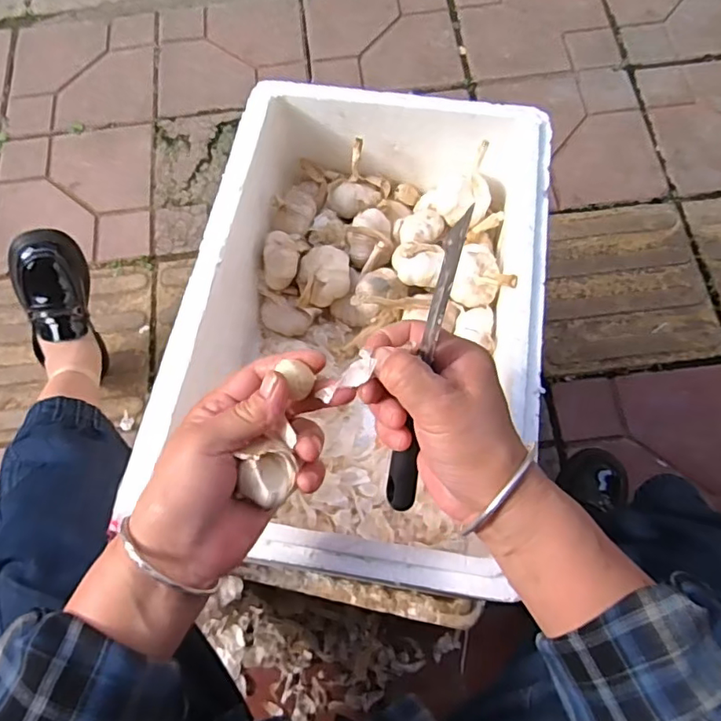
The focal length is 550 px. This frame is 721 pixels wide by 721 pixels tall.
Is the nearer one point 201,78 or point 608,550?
point 608,550

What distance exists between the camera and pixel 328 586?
1.764ft

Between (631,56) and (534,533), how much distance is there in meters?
1.150

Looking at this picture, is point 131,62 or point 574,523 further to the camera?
point 131,62

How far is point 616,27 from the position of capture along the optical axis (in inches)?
44.14

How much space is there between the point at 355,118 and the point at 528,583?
0.457 m

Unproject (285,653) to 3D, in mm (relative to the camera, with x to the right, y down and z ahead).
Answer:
(-100, 393, 737)

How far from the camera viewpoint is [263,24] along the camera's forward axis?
115.3 cm

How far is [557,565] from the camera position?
0.896ft

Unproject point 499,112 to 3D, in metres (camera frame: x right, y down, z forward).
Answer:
(0.132, -0.235, 0.528)

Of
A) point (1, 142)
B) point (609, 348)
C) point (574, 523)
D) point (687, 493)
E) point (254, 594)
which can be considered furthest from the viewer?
point (1, 142)

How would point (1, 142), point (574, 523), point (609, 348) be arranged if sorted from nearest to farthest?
point (574, 523) < point (609, 348) < point (1, 142)

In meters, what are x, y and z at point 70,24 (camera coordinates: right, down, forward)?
(-0.612, -0.708, 1.187)

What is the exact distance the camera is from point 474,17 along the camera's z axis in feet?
3.725

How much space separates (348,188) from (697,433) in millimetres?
650

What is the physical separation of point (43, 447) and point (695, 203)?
1056mm

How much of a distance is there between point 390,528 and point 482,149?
0.375 meters

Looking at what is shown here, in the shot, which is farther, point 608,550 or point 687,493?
point 687,493

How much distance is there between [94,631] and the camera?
0.262 metres

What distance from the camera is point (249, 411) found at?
0.949 feet

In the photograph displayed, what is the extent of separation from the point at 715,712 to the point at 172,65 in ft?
4.194

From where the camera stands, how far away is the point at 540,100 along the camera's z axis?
3.483ft

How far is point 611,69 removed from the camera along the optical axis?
1082 millimetres
